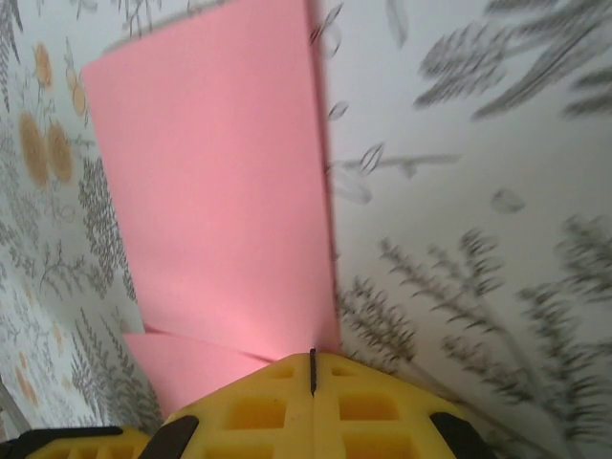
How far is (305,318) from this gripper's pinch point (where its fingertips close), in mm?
13

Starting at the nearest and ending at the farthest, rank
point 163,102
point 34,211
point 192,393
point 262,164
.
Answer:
point 262,164 → point 163,102 → point 192,393 → point 34,211

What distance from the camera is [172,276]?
0.438 ft

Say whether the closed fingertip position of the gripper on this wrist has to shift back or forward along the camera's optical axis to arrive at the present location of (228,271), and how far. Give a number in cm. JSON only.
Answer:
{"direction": "forward", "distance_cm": 1.7}

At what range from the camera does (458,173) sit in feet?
0.207

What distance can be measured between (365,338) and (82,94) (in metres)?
0.148

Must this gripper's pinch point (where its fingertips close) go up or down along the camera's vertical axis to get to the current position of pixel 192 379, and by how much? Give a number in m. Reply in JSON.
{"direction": "down", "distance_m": 0.022}

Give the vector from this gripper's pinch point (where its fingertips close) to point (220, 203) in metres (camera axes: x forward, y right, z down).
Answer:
(0.013, -0.026, -0.043)

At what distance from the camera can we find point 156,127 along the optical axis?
11.9cm

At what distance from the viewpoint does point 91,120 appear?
15.1 centimetres

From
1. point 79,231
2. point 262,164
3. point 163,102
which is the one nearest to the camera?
point 262,164

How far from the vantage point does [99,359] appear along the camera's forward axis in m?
0.211

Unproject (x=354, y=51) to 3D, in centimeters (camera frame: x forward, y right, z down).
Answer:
(7.0, 0.9, -3.4)

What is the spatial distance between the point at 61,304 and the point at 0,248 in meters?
0.142

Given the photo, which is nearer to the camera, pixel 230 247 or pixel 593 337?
pixel 593 337

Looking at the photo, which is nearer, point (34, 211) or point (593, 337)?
point (593, 337)

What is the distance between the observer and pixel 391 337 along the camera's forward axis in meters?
0.079

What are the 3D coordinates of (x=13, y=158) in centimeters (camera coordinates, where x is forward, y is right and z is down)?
(23.5, -18.8, -4.5)

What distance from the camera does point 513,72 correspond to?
55 millimetres

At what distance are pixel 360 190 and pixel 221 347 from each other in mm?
77

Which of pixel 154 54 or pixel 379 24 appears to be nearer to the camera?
pixel 379 24

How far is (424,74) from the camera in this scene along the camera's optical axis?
63mm

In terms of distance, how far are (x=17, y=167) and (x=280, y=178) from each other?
0.232 metres

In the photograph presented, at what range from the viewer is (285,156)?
86mm

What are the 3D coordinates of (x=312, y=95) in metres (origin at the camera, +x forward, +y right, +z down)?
(0.078, 0.001, -0.028)

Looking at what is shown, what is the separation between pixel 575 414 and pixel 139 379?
0.177 m
